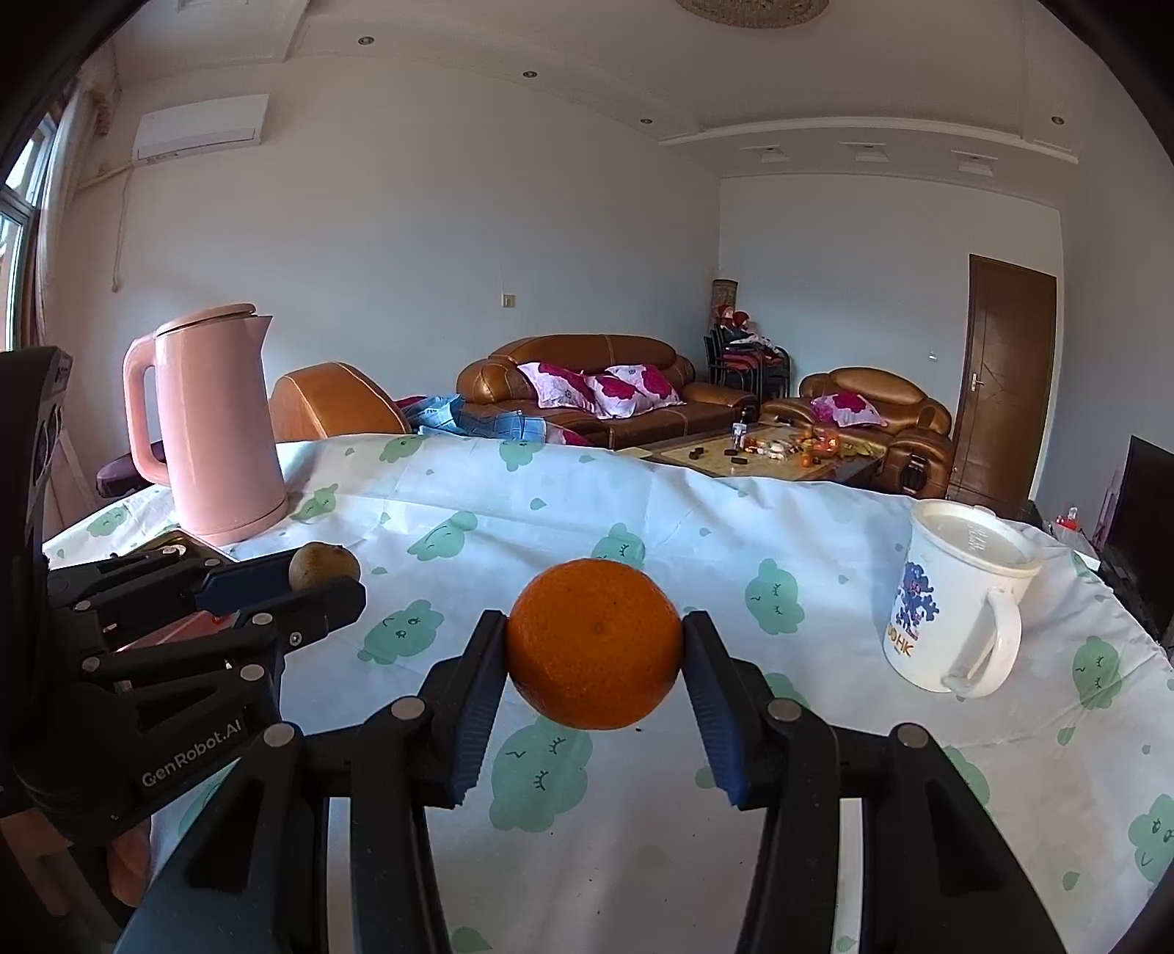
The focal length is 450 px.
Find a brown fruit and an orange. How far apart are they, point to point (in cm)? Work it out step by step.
Brown fruit: at (315, 564), depth: about 14.3 cm
Orange: at (593, 634), depth: about 10.3 cm
Difference in the image plane: about 10.3 cm
Depth difference = 14.3 - 10.3 = 4.0 cm
Straight-line distance = sqrt(difference in the image plane^2 + depth difference^2) = sqrt(10.3^2 + 4.0^2) = 11.0 cm
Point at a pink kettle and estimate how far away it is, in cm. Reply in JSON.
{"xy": [221, 472], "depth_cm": 32.1}
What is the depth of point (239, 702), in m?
0.073
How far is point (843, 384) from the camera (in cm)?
320.1
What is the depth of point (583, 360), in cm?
295.0
